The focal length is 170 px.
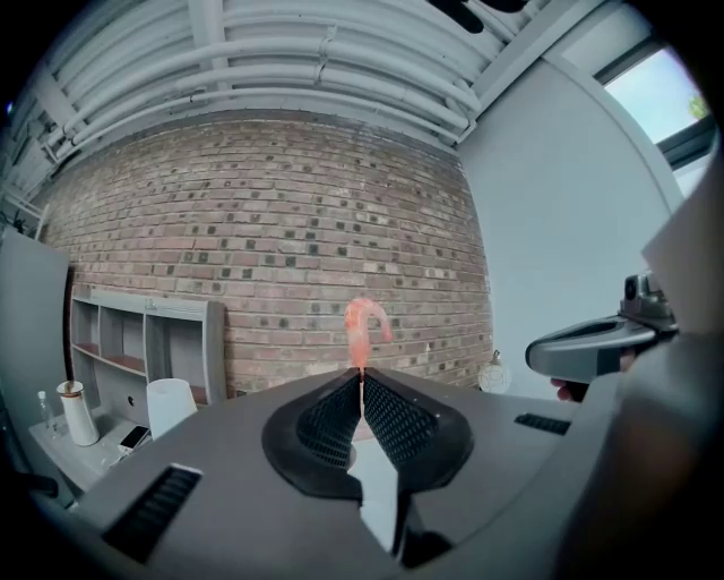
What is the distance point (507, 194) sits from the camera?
2.651 feet

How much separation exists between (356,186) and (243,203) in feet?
1.728

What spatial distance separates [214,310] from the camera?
44.8 centimetres

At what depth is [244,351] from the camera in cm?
53.2

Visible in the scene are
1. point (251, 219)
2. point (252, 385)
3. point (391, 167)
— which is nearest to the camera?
point (252, 385)

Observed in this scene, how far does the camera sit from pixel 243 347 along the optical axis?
534 mm

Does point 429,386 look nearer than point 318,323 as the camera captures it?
Yes

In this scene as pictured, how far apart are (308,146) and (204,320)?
36.33 inches

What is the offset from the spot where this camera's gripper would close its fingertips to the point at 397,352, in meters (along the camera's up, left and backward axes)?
(-0.231, -0.151, -0.588)

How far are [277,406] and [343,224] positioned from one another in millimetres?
736

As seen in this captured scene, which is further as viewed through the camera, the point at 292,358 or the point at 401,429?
the point at 292,358

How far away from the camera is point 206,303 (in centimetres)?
40.5

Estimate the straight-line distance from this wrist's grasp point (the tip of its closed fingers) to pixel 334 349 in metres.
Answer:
0.561

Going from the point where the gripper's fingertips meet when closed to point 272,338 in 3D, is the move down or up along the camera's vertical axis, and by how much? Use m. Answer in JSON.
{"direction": "down", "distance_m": 0.135}

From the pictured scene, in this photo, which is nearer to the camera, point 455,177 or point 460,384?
point 460,384

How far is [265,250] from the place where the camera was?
0.608 m

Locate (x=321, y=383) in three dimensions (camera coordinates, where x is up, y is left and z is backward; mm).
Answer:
(-51, 20, -81)

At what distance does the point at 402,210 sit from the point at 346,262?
421 millimetres

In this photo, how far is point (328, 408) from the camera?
2.63 inches

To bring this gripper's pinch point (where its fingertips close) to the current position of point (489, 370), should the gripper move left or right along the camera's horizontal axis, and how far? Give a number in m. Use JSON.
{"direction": "right", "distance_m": 0.466}

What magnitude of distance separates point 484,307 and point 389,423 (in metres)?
1.112

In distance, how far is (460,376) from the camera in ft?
2.557

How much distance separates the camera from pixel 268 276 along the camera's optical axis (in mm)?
599

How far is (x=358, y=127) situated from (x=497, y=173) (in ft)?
3.210

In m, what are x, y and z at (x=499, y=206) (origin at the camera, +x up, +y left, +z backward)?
(0.521, -0.904, -0.872)

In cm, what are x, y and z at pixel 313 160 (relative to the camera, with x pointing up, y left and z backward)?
(63.5, 23.4, -72.8)

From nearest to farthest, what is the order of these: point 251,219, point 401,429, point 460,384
point 401,429, point 251,219, point 460,384
